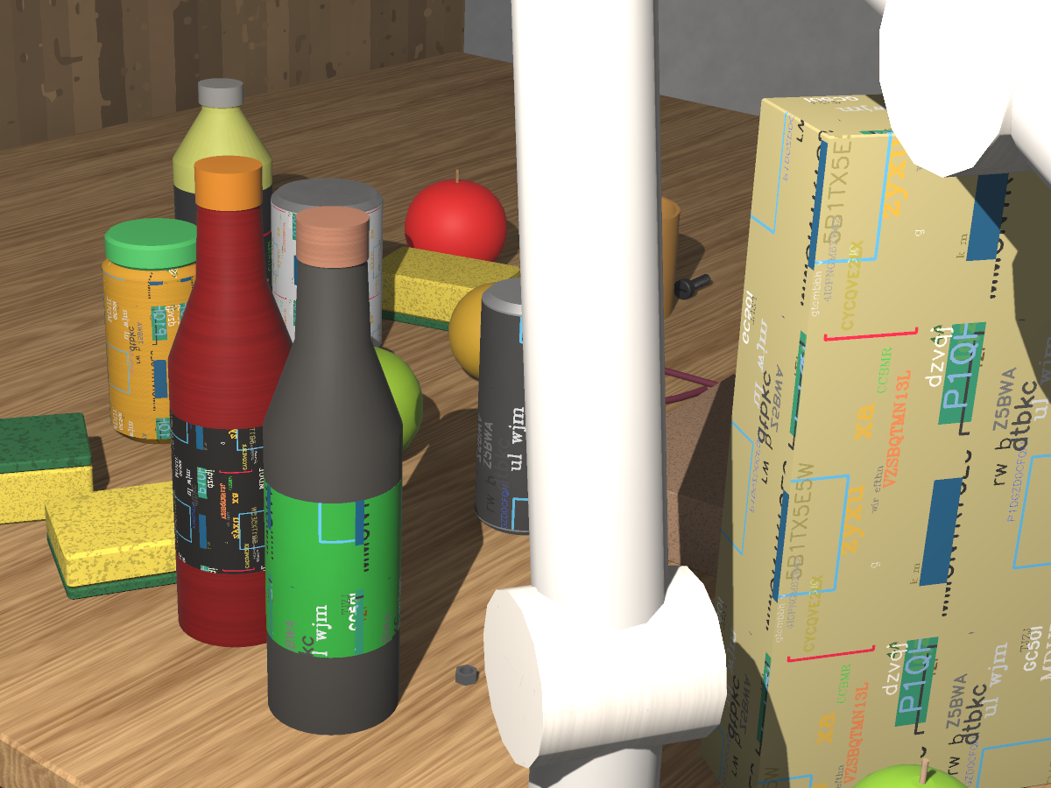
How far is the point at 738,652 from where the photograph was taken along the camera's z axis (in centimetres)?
73.4

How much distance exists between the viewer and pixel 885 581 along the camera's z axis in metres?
0.705

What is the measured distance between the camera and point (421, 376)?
1177 mm

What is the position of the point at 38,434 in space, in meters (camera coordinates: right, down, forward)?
(-0.269, 0.023, 0.980)

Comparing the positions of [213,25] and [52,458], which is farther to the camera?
[213,25]

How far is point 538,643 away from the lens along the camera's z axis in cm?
60.0

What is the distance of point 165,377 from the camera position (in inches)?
40.95

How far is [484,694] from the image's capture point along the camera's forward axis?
824mm

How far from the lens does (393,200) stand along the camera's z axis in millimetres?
1543

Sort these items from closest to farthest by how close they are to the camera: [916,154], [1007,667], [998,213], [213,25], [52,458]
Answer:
[916,154] → [998,213] → [1007,667] → [52,458] → [213,25]

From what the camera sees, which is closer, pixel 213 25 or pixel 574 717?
pixel 574 717

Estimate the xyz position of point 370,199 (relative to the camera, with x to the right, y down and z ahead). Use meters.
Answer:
(-0.102, -0.128, 1.165)

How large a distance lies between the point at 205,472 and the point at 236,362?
5.7 cm

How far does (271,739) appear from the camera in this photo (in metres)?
0.783

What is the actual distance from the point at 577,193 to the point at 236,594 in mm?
343

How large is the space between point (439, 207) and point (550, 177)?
74.4 centimetres

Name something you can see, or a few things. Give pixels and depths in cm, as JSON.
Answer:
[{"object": "nut", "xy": [466, 674], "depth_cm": 82.9}]

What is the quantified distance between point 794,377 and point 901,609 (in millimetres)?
117
